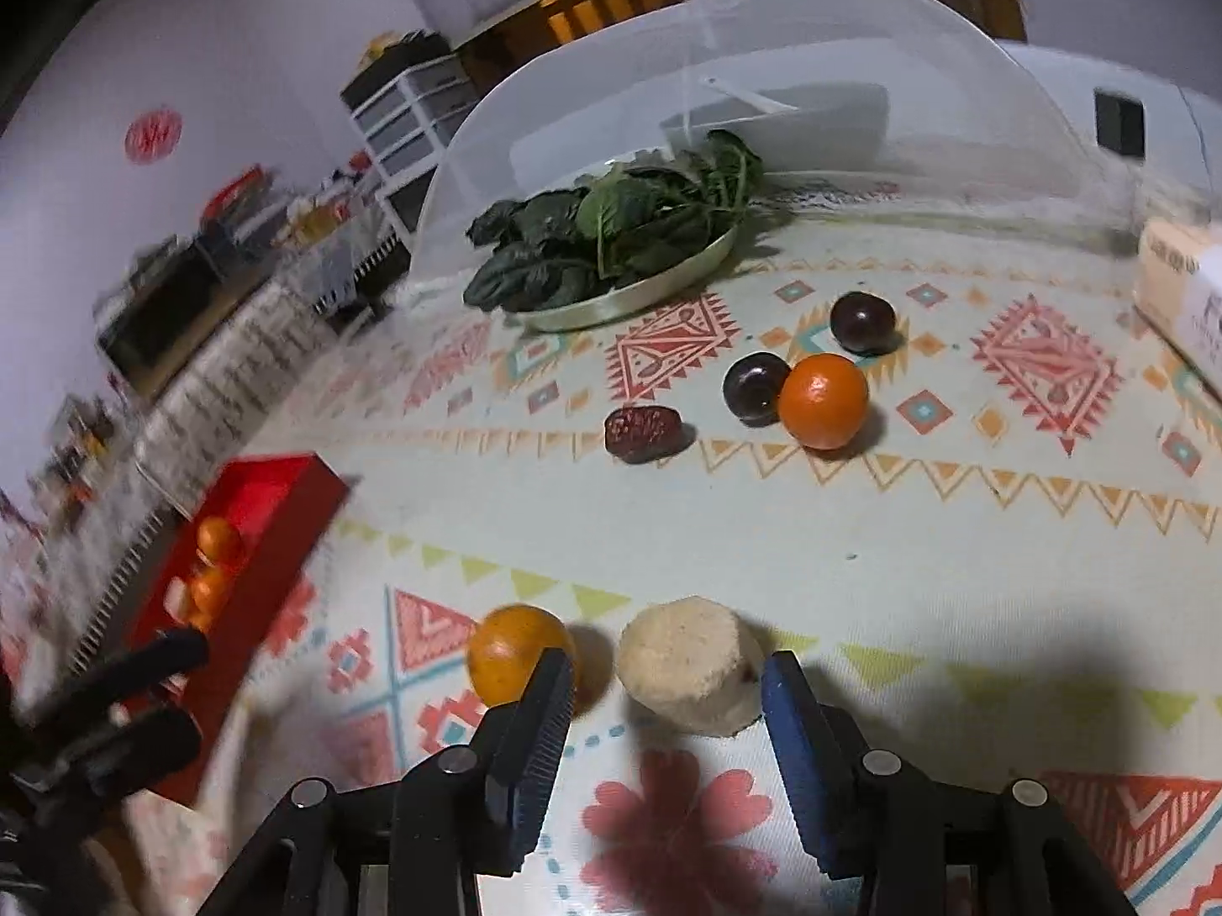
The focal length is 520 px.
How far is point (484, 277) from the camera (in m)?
0.27
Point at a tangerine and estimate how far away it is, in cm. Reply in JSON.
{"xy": [518, 652], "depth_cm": 13.2}
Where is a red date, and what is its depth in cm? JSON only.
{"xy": [644, 434], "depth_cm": 19.1}
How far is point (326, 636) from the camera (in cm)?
20.8
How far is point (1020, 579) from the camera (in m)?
0.12
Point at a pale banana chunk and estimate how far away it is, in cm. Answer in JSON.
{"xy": [687, 673], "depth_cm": 11.4}
